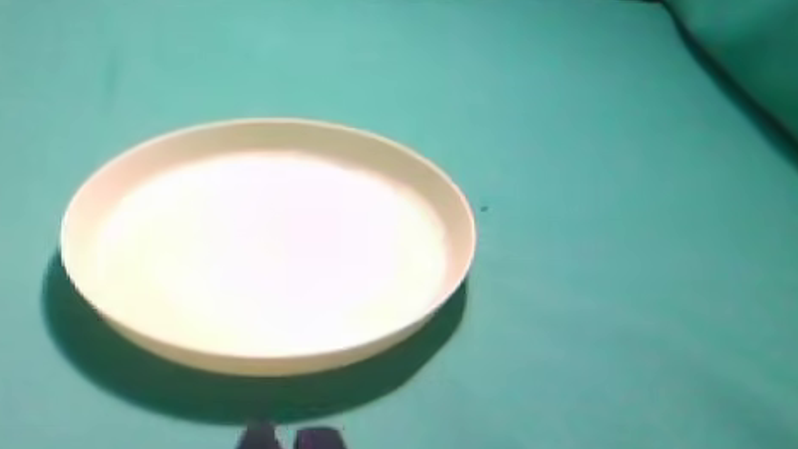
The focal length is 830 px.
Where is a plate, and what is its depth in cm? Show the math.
Pixel: (251, 244)
Edge pixels: (60, 246), (474, 246)
Size in pixels = 474 − 60 = 414 px
Actual size ≈ 18.0 cm
Distance = focal length × actual size ÷ size in pixels = 830 × 18.0 ÷ 414 = 36.1 cm
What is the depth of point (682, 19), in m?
0.599
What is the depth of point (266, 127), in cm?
45.5
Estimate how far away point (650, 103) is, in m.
0.513
